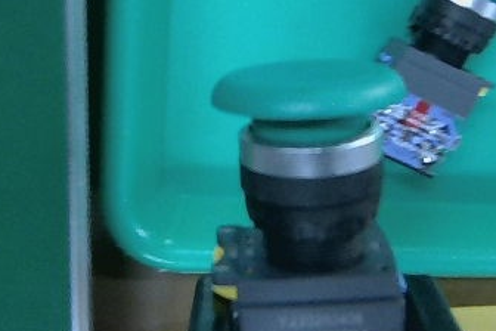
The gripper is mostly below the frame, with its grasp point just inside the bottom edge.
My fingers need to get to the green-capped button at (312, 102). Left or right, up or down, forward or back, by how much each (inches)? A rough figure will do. Left: 0 inches, up: 2 inches, back: 1 inch
